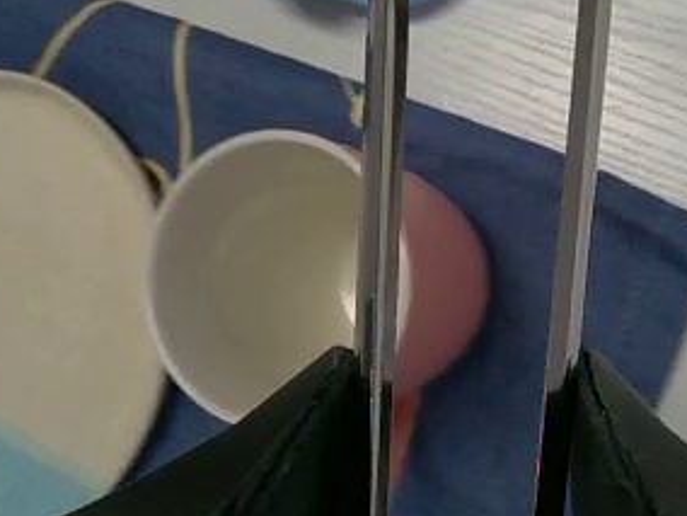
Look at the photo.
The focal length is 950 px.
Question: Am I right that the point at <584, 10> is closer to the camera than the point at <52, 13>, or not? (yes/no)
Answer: yes

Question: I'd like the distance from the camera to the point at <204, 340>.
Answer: 0.286 meters

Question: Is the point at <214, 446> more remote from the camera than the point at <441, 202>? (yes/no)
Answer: no

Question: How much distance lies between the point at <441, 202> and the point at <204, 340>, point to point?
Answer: 0.083 meters

